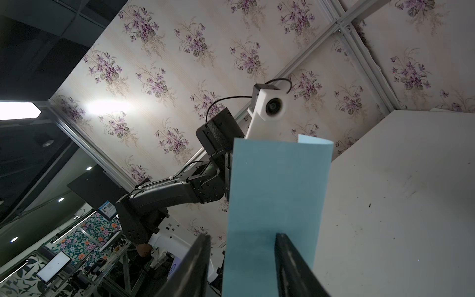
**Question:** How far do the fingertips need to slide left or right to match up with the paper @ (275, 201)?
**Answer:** To be in line with the paper @ (275, 201), the fingertips should slide 0.018 metres right.

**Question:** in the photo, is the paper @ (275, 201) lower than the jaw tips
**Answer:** No.

